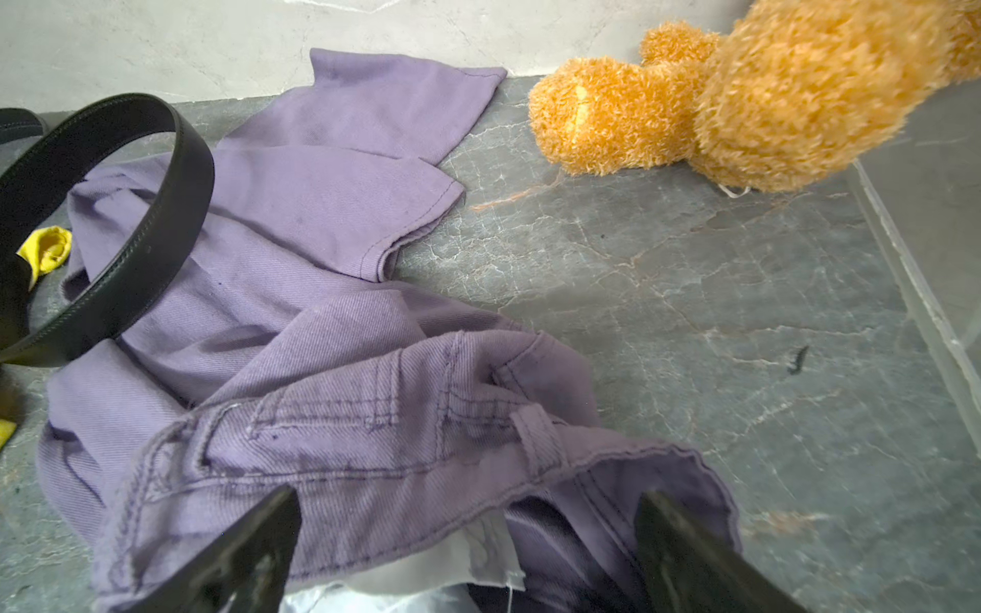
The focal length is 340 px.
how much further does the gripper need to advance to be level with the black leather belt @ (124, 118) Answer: 27.4 centimeters
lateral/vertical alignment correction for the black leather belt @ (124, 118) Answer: left 31.0 centimeters, then up 9.2 centimeters
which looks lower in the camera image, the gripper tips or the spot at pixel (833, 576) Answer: the spot at pixel (833, 576)
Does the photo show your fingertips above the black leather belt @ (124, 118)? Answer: no
